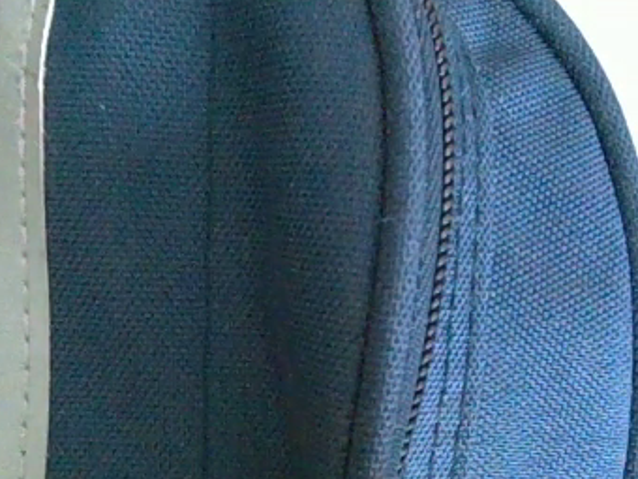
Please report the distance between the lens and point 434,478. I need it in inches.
It's about 3.4 inches away.
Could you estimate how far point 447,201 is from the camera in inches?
Around 3.4 inches.
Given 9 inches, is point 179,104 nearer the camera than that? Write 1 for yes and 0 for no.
1
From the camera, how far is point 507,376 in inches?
Its depth is about 3.8 inches.
